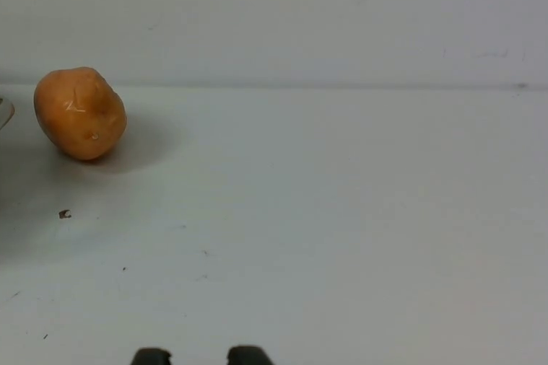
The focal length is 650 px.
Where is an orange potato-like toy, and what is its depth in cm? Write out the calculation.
Position in the image: (79, 104)
Opposite edges: (47, 73), (111, 149)
Size in pixels = sqrt((111 - 47)**2 + (149 - 73)**2) = 99 px
Real size ~ 7.1 cm
Distance from the camera = focal length * real size / size in pixels = 650 * 7.1 / 99 = 46.6 cm
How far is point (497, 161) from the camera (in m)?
0.45
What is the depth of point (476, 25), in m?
0.52
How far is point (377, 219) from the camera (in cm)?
40.6
